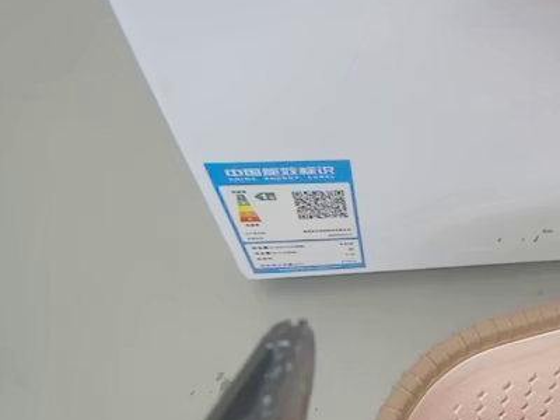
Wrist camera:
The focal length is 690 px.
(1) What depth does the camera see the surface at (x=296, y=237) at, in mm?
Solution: I'd say 409 mm.
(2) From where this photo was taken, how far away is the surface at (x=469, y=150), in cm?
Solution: That's 33.1 cm.
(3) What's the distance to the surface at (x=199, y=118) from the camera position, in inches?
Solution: 12.9 in or so.
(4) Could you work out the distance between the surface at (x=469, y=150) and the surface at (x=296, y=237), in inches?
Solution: Somewhere around 4.8 in.
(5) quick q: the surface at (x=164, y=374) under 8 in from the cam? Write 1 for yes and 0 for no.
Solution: 0
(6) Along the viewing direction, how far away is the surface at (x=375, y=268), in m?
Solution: The camera is 0.434 m from the surface at (x=375, y=268).
